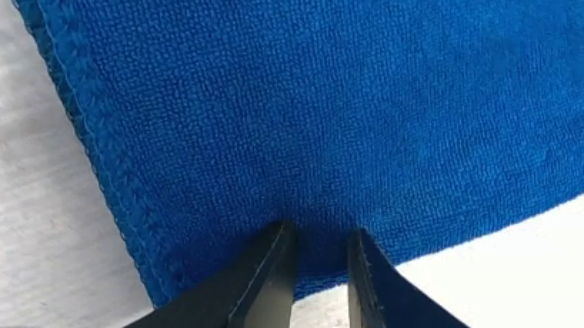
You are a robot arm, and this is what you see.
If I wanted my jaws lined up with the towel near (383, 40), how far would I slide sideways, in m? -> Right 0.016 m
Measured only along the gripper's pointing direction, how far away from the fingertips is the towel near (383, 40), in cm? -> Approximately 2.9 cm
